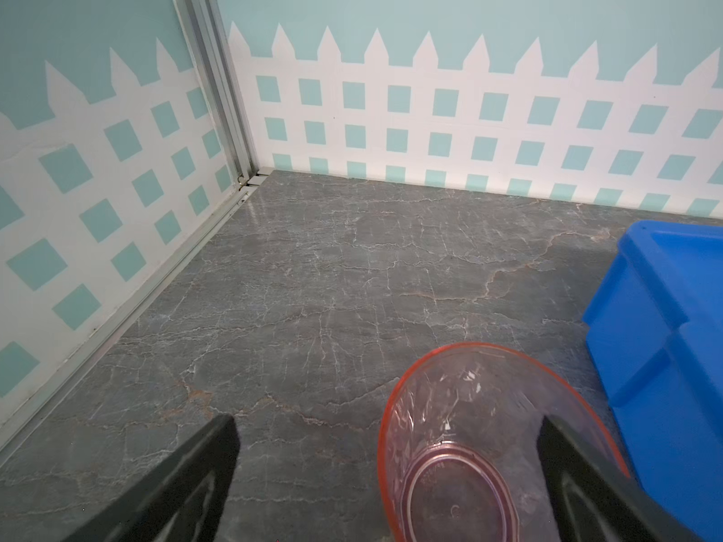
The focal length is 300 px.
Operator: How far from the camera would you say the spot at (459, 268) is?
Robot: 29.3 cm.
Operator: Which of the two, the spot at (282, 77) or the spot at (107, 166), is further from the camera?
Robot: The spot at (282, 77).
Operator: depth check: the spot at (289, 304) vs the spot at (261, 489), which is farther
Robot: The spot at (289, 304).
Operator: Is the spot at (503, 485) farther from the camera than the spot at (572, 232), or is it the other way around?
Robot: The spot at (572, 232).
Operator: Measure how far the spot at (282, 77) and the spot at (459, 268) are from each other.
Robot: 33.1 cm.
